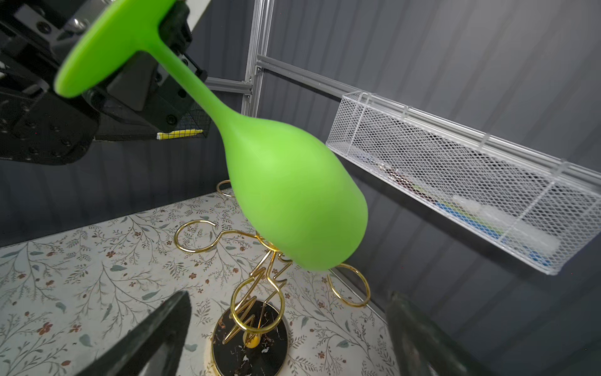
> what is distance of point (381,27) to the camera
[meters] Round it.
It's roughly 0.47 m from the lens.
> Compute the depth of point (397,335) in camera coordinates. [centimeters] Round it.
About 9 cm from the camera.
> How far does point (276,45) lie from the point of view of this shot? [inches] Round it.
I'd estimate 27 in.
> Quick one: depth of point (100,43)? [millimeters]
Approximately 70 mm.
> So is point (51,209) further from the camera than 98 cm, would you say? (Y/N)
N
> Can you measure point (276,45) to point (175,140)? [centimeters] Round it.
Looks like 44 cm.
